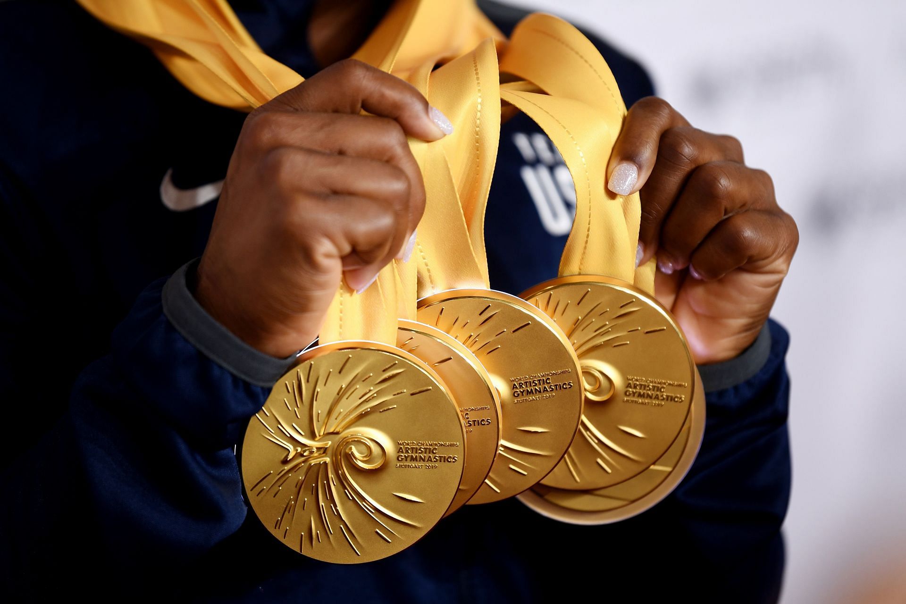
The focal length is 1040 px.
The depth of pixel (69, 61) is 21 inches.
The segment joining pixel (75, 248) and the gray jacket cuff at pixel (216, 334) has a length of 7 inches.
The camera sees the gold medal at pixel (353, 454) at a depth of 15 inches.
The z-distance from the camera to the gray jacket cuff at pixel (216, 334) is 14 inches.
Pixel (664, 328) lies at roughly 16 inches from the camera.
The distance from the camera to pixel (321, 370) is 14 inches.
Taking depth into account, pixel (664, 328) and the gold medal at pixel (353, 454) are 5 inches apart.
